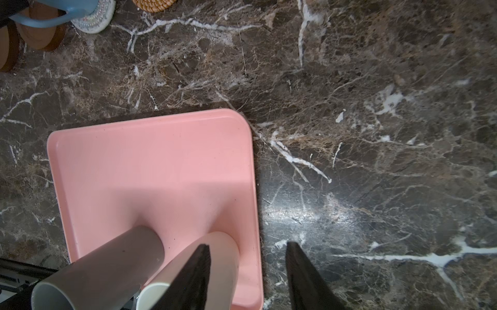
How much space is there between your fingertips and the pink tray located at (163, 172)? That's about 0.211 meters.
